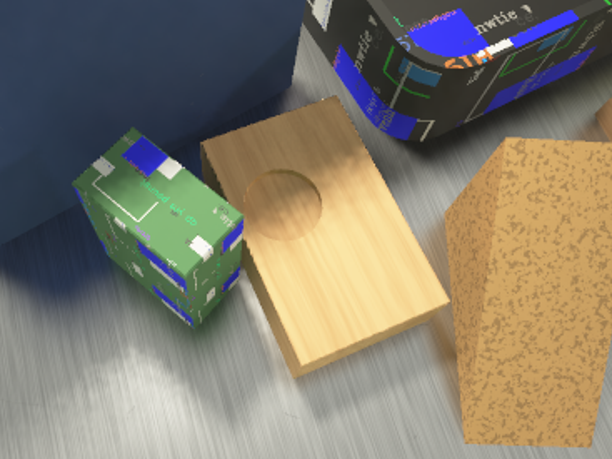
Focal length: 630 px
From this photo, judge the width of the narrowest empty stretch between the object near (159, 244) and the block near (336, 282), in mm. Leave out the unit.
5
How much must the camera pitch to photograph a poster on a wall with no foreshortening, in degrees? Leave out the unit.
67
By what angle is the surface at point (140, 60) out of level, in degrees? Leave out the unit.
90
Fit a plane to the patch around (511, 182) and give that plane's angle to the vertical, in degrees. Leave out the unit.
56
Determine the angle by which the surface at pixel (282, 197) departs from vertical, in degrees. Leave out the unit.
90
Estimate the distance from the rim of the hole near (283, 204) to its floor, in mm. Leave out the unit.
5
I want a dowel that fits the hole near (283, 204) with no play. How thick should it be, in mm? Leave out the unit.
38
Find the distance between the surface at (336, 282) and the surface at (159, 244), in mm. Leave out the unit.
91
